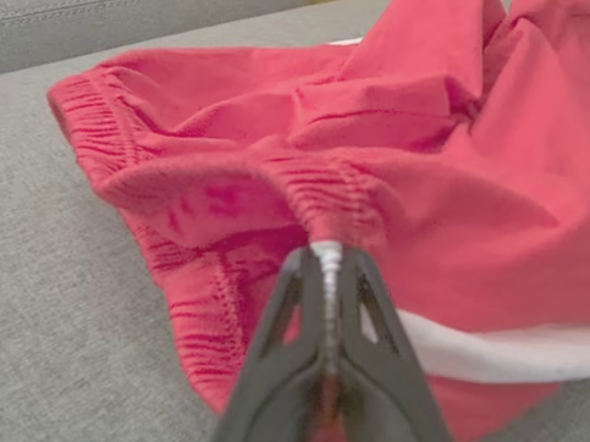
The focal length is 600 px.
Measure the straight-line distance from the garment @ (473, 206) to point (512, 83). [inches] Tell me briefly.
Estimated: 5.5 in.
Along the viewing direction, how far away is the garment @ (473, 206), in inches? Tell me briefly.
I'd estimate 5.2 in.
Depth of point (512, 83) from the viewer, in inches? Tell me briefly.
9.8 in, roughly.
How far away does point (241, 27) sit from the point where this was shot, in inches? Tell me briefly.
I'd estimate 15.4 in.
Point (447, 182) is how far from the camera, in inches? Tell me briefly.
5.1 in, roughly.
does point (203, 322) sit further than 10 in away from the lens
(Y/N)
N
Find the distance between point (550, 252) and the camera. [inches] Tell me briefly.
5.3 in, roughly.
